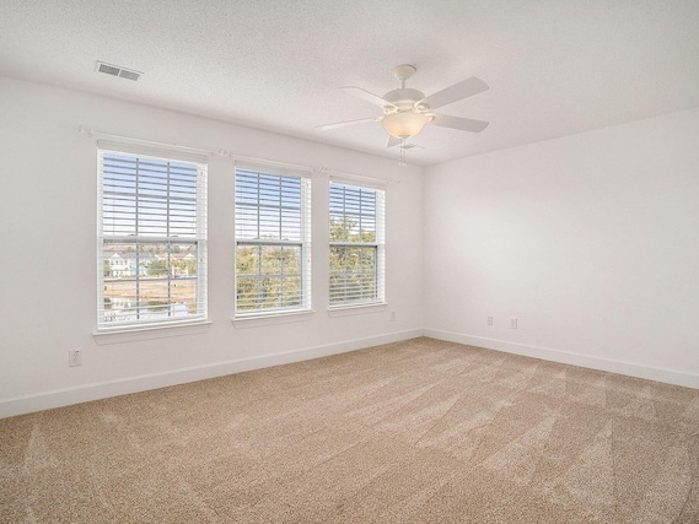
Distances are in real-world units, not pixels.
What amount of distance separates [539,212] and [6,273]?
17.7ft

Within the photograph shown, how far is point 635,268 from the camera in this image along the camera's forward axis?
4.18 meters

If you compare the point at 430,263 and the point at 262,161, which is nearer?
the point at 262,161

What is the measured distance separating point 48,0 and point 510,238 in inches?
196

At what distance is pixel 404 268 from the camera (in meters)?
5.97

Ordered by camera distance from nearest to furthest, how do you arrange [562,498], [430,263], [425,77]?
[562,498], [425,77], [430,263]

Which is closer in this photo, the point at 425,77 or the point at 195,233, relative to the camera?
the point at 425,77

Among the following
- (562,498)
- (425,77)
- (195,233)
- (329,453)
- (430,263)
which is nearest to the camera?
(562,498)

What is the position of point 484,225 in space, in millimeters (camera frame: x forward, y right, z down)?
(5497, 1864, -510)

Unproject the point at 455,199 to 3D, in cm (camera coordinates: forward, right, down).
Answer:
(583, 155, -92)

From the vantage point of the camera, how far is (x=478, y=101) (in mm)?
3533

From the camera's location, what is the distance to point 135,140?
357 cm

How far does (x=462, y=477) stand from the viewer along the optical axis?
223cm

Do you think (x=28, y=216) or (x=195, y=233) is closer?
(x=28, y=216)

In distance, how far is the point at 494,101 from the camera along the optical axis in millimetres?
3547

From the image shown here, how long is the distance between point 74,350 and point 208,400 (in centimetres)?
119

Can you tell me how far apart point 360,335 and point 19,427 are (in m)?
3.58

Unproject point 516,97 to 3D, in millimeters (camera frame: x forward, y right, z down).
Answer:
(3468, 1453, -1433)

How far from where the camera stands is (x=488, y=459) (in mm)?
2436

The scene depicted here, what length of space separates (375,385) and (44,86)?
381 cm

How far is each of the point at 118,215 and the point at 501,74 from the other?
11.2ft

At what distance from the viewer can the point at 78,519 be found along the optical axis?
1.86 meters

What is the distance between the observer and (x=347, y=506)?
1973 mm
